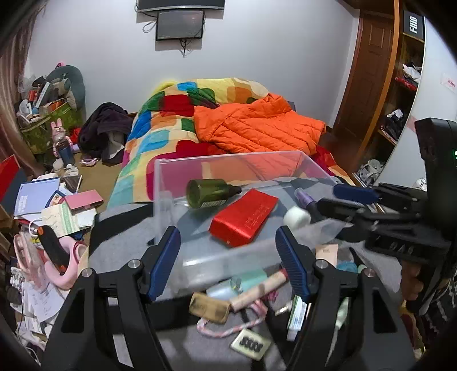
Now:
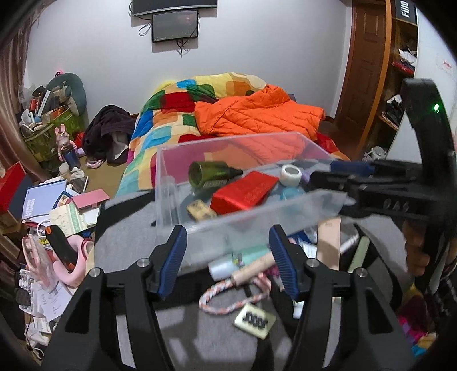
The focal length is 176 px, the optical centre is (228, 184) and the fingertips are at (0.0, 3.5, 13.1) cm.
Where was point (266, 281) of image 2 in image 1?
[262, 307]
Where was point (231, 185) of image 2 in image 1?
[231, 208]
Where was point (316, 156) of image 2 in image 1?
[317, 176]
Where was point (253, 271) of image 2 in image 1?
[251, 297]
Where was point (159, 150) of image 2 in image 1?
[158, 164]
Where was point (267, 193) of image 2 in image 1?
[267, 216]
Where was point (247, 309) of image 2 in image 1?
[244, 333]
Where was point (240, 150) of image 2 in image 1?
[239, 162]
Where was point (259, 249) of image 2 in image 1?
[257, 275]
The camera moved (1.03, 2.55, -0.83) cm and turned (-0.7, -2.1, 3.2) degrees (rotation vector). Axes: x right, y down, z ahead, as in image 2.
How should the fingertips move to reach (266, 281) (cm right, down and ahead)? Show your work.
Same point in image 1: (262, 307)
Lens distortion: too large to triangulate
Depth by eye: about 15.6 cm
Right of the camera: about 3.8 cm
Down from the camera: about 9.9 cm
From the fingertips = (right, down, depth) - fingertips = (3.8, 9.9, 15.6) - (0.0, 3.5, 13.1) = (3.8, 6.4, 2.5) cm
Between the fingers? no
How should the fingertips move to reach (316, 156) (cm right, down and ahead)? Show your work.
Same point in image 1: (317, 176)
Lens distortion: too large to triangulate
Depth by eye: about 27.4 cm
Right of the camera: about 15.2 cm
Down from the camera: about -4.7 cm
From the fingertips = (right, down, depth) - fingertips = (15.2, -4.7, 27.4) - (0.0, 3.5, 13.1) = (15.2, -8.2, 14.3) cm
Between the fingers? no
